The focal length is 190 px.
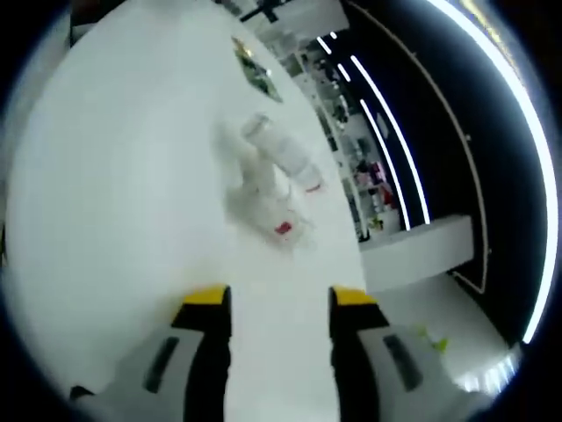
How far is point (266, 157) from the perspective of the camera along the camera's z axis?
195mm

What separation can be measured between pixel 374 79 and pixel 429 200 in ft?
11.509

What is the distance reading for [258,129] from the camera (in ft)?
0.523

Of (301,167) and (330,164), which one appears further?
(330,164)

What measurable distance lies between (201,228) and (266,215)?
0.268 feet

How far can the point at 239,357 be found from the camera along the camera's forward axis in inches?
4.42

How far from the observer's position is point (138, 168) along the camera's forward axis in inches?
3.59

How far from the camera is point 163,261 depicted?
0.308 feet

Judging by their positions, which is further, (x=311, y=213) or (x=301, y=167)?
(x=311, y=213)

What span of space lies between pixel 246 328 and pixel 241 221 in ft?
0.326

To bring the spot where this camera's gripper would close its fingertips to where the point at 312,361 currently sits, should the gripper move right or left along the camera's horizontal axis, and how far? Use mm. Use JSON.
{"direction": "right", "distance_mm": 38}

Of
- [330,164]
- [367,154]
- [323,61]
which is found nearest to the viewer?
[330,164]

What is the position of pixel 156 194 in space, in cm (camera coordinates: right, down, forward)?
(-8.1, -0.9, 10.1)

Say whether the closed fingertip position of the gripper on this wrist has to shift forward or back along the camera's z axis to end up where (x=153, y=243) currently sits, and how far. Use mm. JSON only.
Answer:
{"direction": "back", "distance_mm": 37}

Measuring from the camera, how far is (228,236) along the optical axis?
153mm

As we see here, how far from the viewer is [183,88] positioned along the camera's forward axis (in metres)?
0.140

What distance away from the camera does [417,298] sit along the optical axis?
239.0 cm

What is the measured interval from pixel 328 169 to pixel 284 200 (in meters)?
0.630

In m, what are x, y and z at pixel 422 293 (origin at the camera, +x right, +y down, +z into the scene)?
(2.753, 1.628, 2.456)

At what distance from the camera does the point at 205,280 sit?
0.387 feet

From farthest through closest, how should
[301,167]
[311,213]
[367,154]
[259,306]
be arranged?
1. [367,154]
2. [311,213]
3. [301,167]
4. [259,306]

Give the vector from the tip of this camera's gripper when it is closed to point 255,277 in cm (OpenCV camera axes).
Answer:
(-3.4, 1.1, 4.0)

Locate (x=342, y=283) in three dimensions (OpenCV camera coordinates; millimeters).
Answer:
(176, 209, 463)

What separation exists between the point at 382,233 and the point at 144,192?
19.254 ft

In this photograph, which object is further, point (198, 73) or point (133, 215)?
point (198, 73)

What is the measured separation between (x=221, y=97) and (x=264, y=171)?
0.121 metres

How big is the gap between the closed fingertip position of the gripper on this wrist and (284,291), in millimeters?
86
